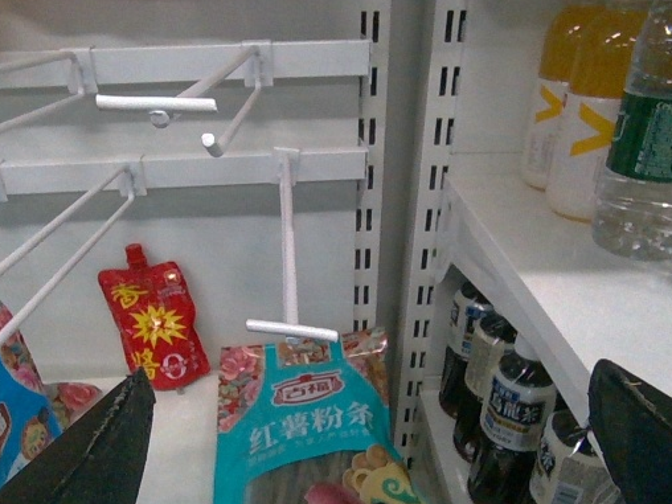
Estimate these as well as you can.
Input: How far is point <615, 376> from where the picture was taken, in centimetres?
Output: 9.3 centimetres
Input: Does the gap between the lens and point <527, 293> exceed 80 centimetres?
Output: no
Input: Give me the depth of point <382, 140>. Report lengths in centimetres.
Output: 55.5 centimetres
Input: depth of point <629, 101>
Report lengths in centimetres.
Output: 36.6 centimetres
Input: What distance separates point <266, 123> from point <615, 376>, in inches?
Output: 18.1 inches
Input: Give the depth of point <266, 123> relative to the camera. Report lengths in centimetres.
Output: 51.5 centimetres
